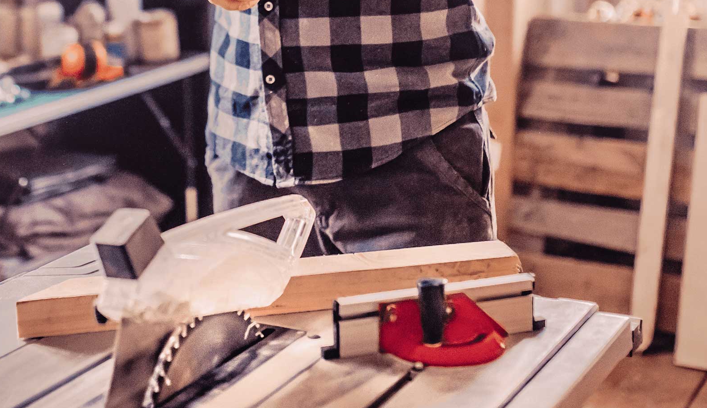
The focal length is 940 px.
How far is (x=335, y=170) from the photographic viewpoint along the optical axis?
1.42 metres

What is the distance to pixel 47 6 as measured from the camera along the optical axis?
2.66m

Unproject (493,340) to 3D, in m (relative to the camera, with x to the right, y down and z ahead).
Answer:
(0.16, 0.15, 1.06)

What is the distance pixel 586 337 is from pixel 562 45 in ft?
5.90

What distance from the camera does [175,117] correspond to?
9.87 feet

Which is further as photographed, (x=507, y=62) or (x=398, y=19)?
(x=507, y=62)

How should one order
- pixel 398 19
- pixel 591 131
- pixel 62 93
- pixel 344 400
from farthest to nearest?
pixel 591 131 > pixel 62 93 > pixel 398 19 > pixel 344 400

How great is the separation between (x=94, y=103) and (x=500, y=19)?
1166 millimetres

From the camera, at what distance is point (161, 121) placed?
2.94 metres

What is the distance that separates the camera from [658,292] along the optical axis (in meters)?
2.76

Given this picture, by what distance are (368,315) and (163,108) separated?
6.81ft

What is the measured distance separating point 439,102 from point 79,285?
0.59 m

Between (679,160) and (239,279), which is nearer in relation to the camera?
(239,279)

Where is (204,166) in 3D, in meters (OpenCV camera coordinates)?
(-0.48, -0.12, 3.01)

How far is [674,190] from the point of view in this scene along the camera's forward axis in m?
2.67

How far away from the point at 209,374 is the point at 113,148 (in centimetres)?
205

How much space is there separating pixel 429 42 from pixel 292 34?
21 cm

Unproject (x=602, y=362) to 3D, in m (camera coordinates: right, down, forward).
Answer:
(0.29, 0.18, 1.08)

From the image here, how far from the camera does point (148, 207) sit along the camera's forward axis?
114 inches

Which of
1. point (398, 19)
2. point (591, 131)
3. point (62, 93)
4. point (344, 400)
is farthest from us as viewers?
point (591, 131)

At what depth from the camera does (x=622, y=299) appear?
2.79m

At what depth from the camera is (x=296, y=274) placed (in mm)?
1179

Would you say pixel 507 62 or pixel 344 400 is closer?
pixel 344 400
